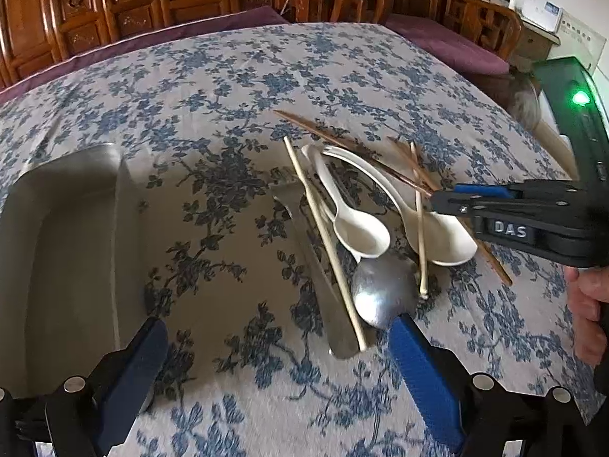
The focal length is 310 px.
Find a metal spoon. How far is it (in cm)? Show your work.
Position in the image: (384, 293)
Edge pixels: (383, 253), (386, 330)
Size in the image = sqrt((386 - 383)^2 + (330 - 253)^2) = 77 px
Actual size: about 5.0 cm
Depth = focal length * actual size / size in the image = 310 * 5.0 / 77 = 20.1 cm
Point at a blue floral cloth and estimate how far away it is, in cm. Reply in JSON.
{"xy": [229, 449], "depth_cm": 14.9}
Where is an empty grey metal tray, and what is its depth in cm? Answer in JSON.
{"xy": [61, 240], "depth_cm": 23.1}
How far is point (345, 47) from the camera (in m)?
0.485
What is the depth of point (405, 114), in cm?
34.9
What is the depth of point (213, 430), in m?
0.156
